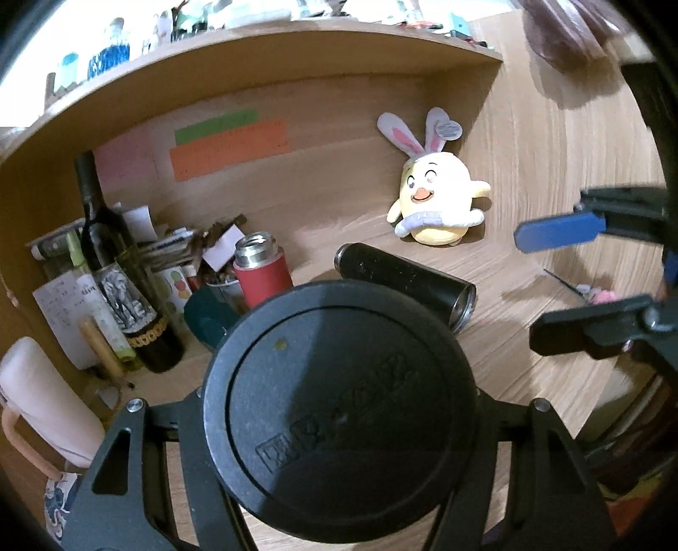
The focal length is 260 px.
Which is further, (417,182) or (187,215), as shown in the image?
(417,182)

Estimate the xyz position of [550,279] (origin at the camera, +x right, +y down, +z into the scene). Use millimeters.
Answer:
(347, 9, 323)

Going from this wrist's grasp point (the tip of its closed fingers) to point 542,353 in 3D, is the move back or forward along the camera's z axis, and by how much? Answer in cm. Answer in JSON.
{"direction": "back", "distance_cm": 6.1}

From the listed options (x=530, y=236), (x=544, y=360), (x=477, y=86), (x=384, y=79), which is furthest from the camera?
(x=384, y=79)

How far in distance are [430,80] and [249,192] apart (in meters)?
0.45

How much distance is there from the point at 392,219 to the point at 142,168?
497 millimetres

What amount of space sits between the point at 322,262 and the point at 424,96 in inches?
17.12

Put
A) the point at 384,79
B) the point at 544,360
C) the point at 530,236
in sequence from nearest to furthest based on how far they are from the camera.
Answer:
the point at 530,236
the point at 544,360
the point at 384,79

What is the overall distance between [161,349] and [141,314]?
5.8cm

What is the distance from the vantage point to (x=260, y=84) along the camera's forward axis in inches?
12.96

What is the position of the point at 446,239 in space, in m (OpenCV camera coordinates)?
(0.194, -0.062, 0.438)

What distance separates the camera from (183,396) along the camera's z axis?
0.796 ft

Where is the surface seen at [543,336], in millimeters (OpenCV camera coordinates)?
(68, 21, 66)

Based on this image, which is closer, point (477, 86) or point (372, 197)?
point (477, 86)

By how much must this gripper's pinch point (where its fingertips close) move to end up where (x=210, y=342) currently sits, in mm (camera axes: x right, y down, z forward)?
(-148, 44, 135)

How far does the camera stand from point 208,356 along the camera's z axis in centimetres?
30.2

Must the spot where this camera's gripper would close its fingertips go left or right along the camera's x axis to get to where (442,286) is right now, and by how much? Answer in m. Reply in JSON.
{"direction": "right", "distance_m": 0.111}

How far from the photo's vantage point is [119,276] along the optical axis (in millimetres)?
211

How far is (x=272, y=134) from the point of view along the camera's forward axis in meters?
0.40

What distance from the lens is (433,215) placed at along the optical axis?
0.40 metres

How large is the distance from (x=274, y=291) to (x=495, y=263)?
0.36 m

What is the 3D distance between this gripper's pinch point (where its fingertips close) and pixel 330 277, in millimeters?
312

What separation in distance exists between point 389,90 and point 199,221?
0.45 meters

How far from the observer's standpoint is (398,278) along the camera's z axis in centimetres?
30.2

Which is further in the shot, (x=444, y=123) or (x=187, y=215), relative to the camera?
(x=444, y=123)

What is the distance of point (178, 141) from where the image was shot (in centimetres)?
33.2

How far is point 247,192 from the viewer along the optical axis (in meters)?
0.42
